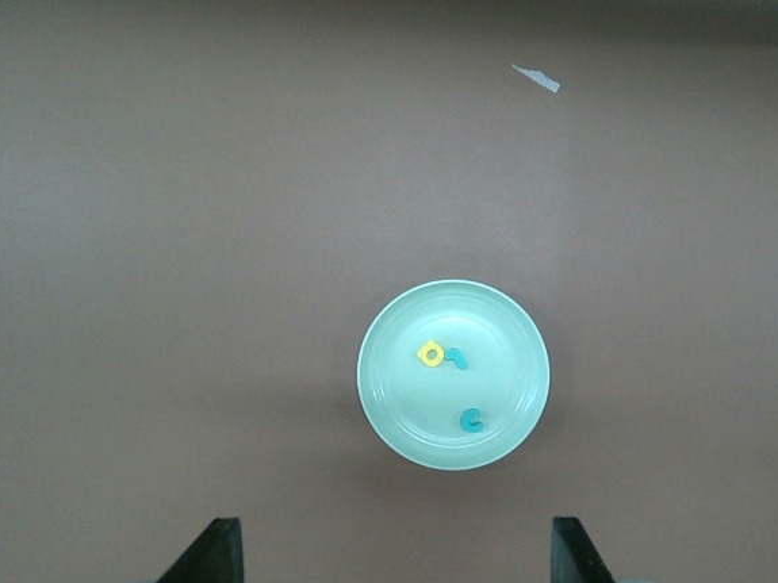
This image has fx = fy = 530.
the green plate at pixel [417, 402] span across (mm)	196
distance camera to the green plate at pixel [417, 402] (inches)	22.1
